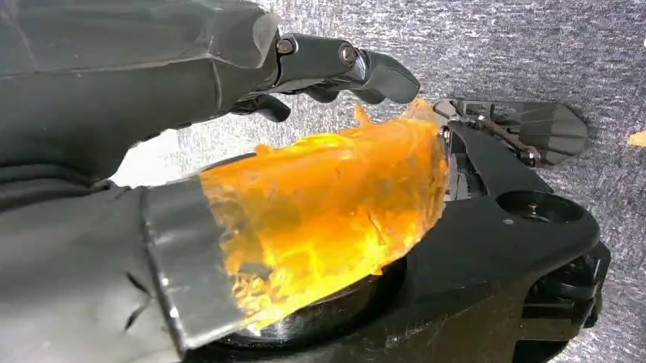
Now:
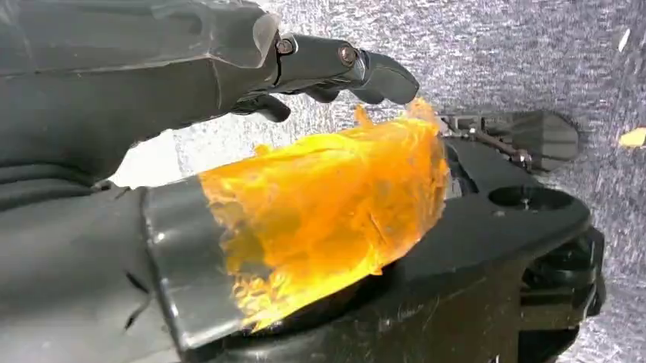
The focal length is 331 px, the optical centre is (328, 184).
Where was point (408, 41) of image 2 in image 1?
[423, 16]
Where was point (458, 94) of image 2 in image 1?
[470, 77]
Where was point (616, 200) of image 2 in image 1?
[615, 198]
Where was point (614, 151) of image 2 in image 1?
[621, 150]
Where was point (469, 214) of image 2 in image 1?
[478, 220]
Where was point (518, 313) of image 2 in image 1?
[518, 325]
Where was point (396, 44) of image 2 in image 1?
[410, 19]
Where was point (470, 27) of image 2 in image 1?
[490, 6]
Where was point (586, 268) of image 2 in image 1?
[588, 285]
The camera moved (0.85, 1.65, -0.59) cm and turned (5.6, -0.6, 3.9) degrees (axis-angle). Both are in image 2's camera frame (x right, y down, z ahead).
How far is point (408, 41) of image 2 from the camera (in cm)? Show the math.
Same point in image 1: (423, 16)
Lens distortion: small
With the camera's turn undone = (423, 16) rotated by (-5.6, 0.6, -3.9) degrees = (412, 49)
Parallax in y = 49 - 41 = 8 px, too small to triangulate
Depth by eye: about 63.0 cm
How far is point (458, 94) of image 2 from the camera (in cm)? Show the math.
Same point in image 1: (470, 77)
Lens distortion: small
With the camera's turn undone = (470, 77) rotated by (-5.6, 0.6, -3.9) degrees = (464, 102)
Parallax in y = 102 - 94 = 8 px, too small to triangulate
Depth by eye: about 60.2 cm
